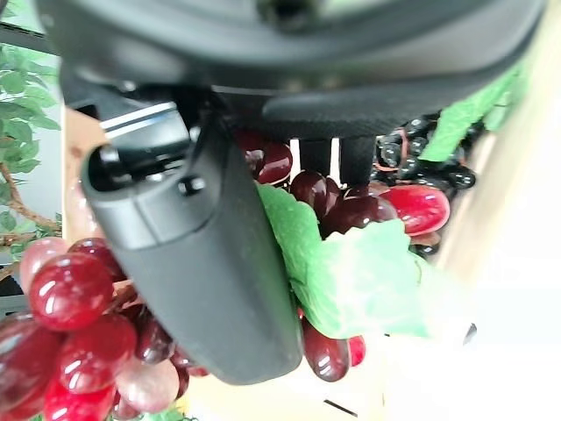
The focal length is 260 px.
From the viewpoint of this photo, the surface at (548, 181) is 7.9 in away.
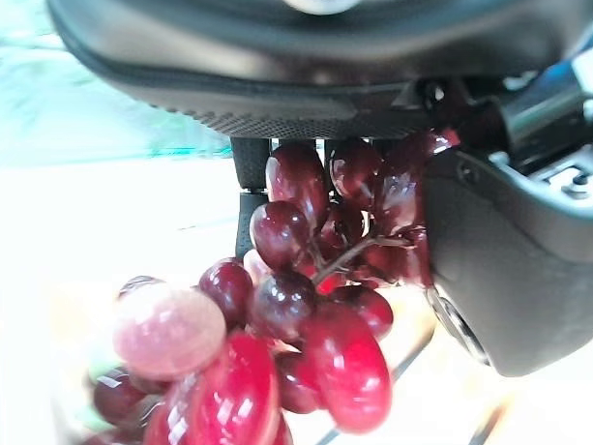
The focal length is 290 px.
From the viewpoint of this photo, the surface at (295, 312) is 2.9 in away.
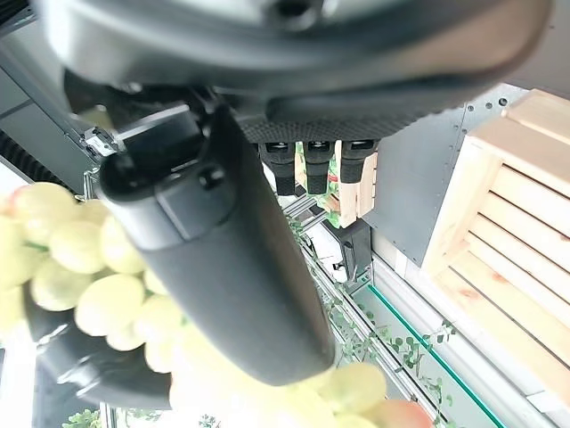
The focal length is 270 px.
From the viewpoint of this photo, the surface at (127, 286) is 4.4 in away.
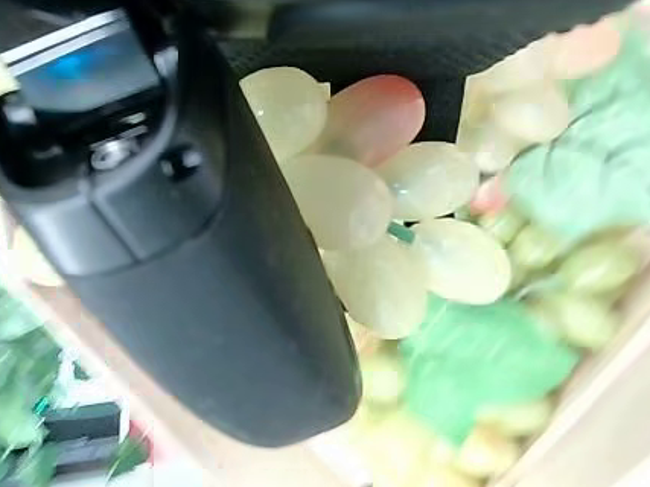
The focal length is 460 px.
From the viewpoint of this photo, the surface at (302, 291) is 2.8 in away.
